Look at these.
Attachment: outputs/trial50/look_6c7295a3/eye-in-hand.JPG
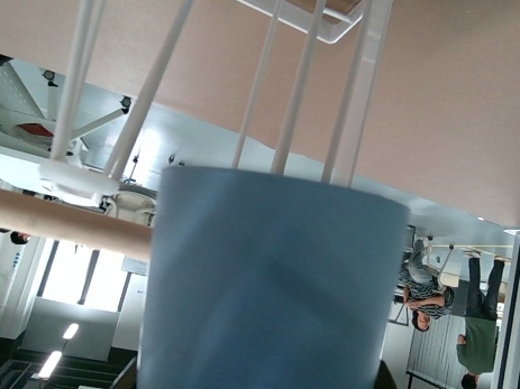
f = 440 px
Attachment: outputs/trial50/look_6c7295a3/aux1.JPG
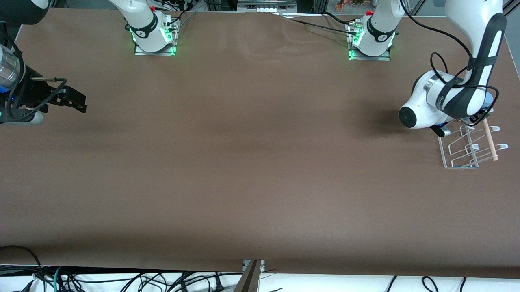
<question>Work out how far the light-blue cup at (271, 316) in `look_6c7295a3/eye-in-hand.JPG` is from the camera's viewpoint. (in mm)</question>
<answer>122 millimetres</answer>
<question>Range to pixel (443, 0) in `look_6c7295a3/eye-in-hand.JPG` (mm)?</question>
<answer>232 millimetres</answer>
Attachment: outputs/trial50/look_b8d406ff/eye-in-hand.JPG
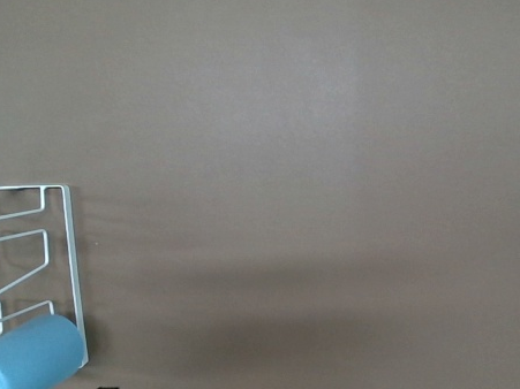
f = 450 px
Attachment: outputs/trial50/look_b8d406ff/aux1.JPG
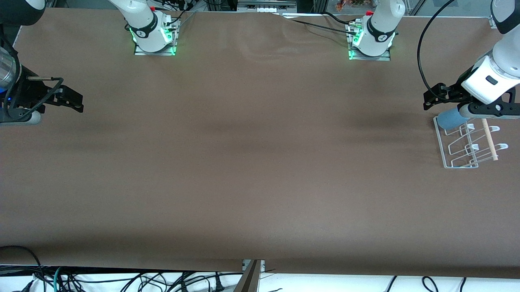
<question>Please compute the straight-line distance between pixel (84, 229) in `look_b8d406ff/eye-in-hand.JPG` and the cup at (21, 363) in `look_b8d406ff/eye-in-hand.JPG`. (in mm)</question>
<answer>169 millimetres</answer>
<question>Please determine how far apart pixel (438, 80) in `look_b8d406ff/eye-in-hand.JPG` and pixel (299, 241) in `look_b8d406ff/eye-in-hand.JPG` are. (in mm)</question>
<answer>242 millimetres</answer>
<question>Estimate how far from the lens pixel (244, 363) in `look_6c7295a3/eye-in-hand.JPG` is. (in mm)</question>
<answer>122 millimetres</answer>
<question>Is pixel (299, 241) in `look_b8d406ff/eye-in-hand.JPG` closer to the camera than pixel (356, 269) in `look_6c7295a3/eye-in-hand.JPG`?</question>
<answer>No</answer>
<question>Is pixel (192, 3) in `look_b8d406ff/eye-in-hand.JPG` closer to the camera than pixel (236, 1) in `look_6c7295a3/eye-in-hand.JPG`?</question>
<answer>No</answer>
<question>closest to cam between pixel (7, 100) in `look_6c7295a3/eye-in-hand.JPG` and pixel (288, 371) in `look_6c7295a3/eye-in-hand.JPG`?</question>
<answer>Pixel (288, 371) in `look_6c7295a3/eye-in-hand.JPG`</answer>
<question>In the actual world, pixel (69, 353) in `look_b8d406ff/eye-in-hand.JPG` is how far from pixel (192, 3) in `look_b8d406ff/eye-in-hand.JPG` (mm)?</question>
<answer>414 millimetres</answer>
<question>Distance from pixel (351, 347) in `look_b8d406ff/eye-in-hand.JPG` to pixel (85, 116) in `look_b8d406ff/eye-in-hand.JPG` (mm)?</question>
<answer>417 millimetres</answer>
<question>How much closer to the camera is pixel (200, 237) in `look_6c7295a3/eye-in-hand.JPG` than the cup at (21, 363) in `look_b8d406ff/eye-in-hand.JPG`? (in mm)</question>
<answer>299 millimetres</answer>
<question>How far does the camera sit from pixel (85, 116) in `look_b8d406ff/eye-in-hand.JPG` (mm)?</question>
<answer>535 millimetres</answer>
